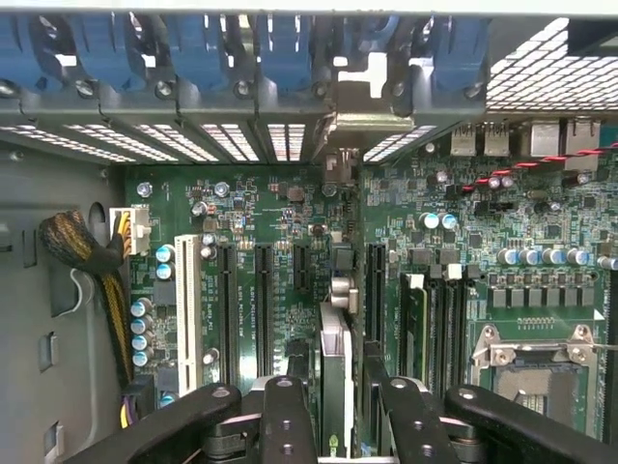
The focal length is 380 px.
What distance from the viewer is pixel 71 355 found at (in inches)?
6.59

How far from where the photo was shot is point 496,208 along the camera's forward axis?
0.20 meters

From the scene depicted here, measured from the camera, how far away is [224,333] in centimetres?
21.0

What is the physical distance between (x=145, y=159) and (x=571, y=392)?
0.886 feet

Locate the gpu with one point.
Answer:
(334, 360)

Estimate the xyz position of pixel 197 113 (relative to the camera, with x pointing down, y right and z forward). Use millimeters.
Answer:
(-33, -30, 101)

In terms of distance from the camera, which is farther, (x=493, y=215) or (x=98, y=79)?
(x=493, y=215)

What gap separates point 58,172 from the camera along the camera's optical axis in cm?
15.7

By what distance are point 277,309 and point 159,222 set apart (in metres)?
0.08

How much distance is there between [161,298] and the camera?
0.673 feet

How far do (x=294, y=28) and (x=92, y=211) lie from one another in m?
0.15

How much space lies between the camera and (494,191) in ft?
0.69

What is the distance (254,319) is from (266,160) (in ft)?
0.29

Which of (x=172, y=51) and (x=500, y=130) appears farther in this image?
(x=500, y=130)

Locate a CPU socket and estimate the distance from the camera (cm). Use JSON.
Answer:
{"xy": [532, 363], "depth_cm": 21.9}

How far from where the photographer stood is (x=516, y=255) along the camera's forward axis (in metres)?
0.21

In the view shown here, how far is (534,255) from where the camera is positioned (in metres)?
0.21

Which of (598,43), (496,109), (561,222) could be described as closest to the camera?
(598,43)

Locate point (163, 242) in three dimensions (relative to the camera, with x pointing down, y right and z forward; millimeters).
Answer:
(3, -79, 207)
